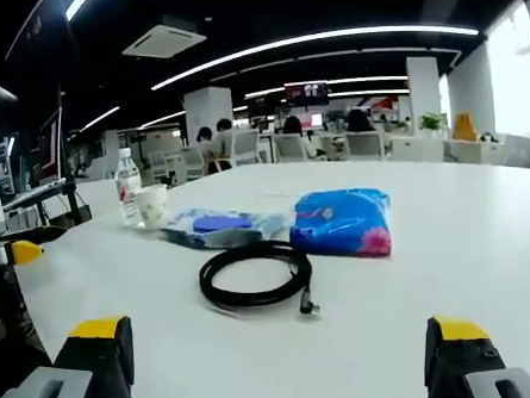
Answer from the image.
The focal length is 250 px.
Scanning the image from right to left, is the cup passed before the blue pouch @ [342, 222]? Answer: No.
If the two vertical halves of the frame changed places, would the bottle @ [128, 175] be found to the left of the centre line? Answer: No.
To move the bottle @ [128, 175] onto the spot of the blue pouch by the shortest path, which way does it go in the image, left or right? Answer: Right.
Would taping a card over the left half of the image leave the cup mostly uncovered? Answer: No.
